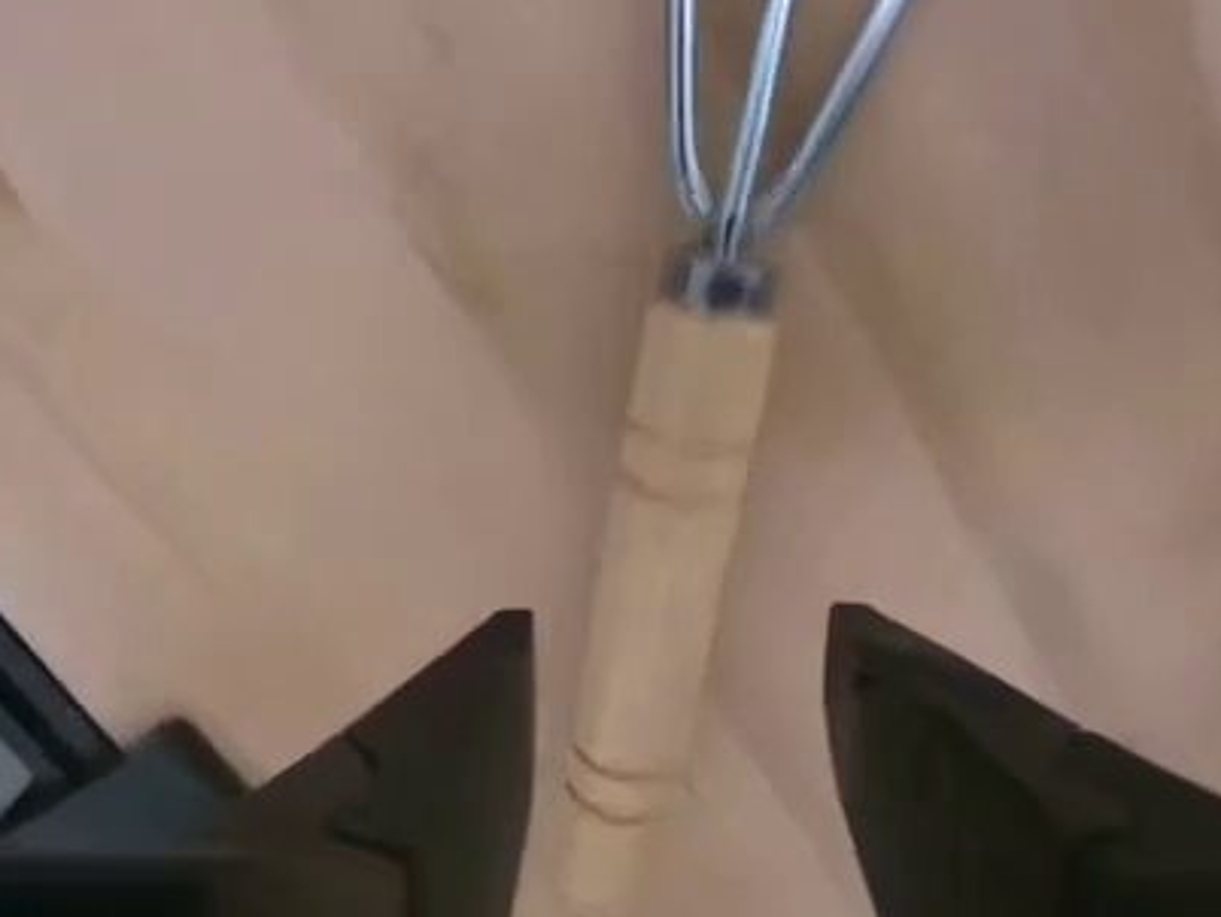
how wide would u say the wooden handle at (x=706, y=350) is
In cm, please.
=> approximately 1.7 centimetres
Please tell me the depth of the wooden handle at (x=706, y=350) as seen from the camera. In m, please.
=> approximately 0.121 metres
